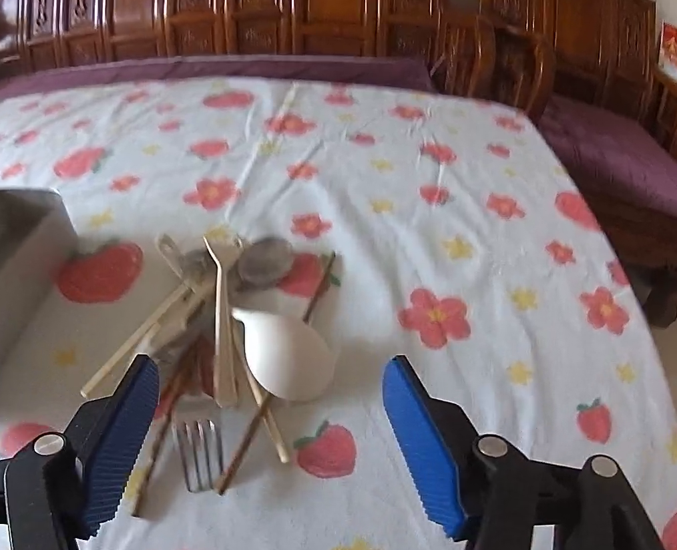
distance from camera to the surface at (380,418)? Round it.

Estimated at 0.24 m.

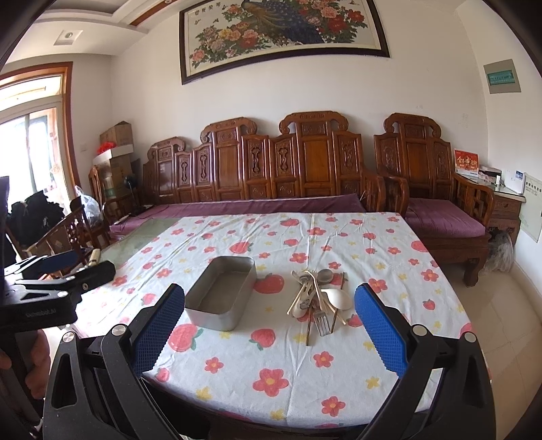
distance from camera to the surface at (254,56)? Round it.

Estimated at 1.25 m.

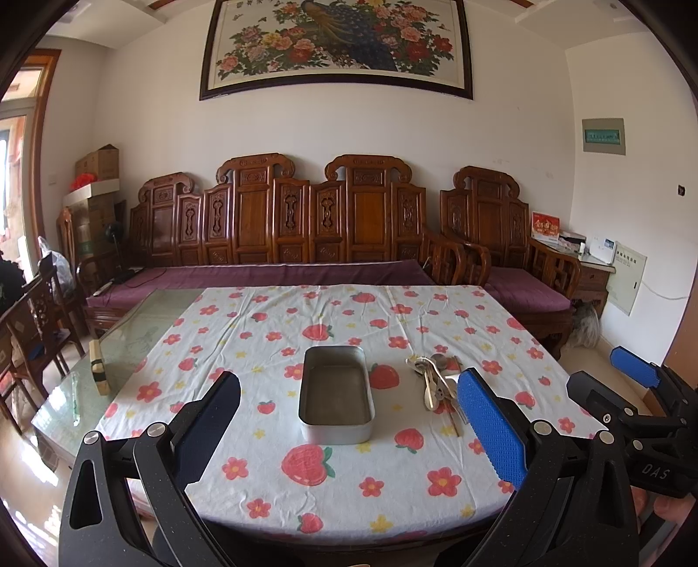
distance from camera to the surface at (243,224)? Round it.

Estimated at 1.51 m.

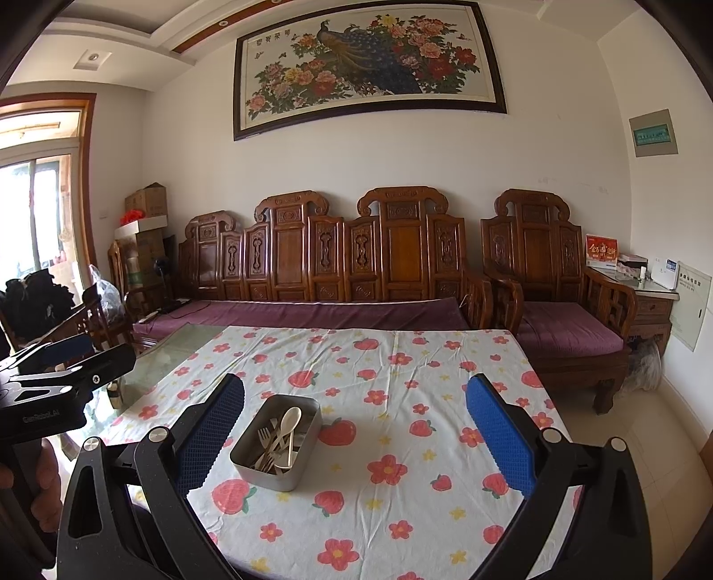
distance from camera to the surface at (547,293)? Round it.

Estimated at 1.31 m.

